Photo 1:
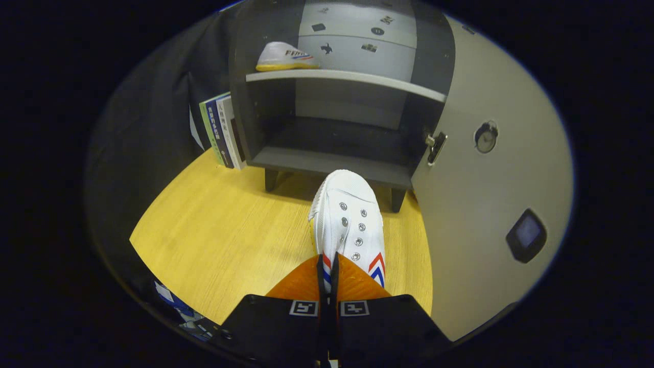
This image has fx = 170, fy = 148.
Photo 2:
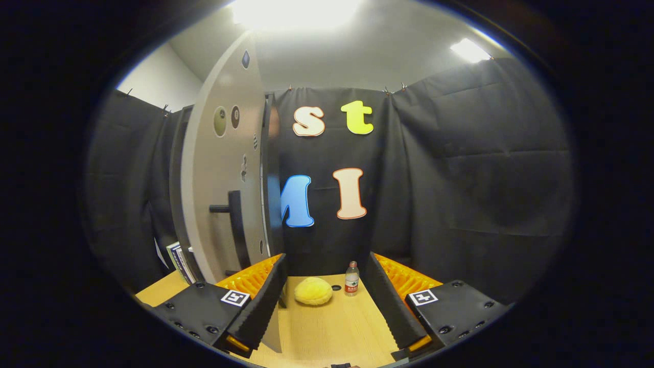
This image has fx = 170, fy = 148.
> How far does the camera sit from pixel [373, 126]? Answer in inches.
about 38.6 in
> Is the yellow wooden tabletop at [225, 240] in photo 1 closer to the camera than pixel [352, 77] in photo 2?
yes
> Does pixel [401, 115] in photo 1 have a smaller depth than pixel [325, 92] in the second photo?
yes
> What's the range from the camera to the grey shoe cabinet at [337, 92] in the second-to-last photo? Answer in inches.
about 17.2 in
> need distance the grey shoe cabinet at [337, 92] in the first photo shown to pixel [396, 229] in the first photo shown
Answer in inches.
about 19.1 in
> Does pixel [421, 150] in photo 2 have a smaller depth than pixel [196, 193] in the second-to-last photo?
no
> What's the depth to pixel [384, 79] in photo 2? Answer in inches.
about 40.1 in
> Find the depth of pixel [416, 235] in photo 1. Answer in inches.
about 14.4 in
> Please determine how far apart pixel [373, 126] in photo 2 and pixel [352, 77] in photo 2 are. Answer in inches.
about 21.8 in
